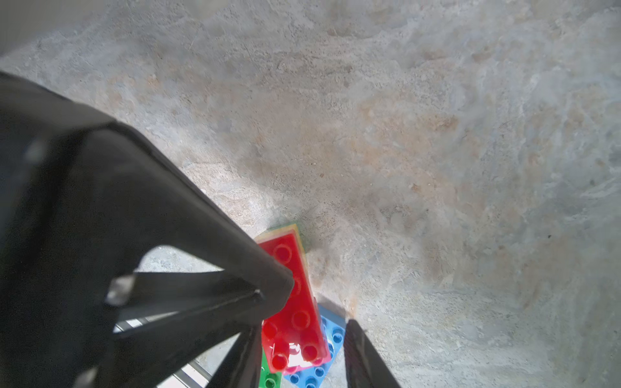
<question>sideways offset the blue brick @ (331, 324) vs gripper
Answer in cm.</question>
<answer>Right 2.5 centimeters</answer>
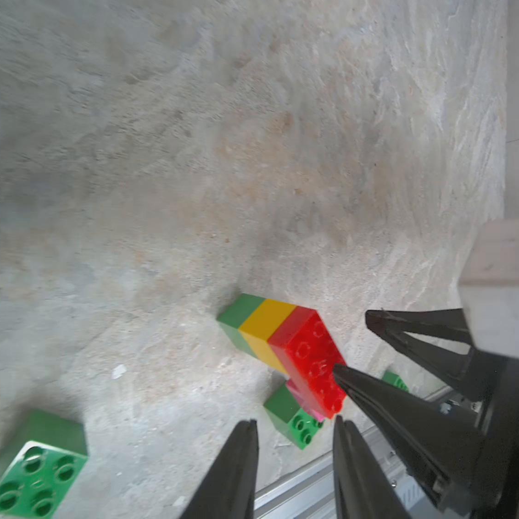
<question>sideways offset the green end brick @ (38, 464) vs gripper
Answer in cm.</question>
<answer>Left 12.9 centimeters</answer>
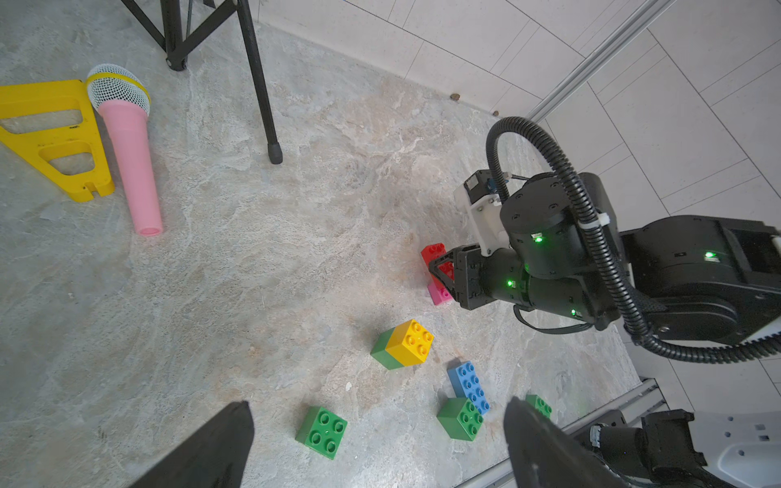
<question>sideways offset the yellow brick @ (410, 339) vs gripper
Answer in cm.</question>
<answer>Right 3.3 centimeters</answer>
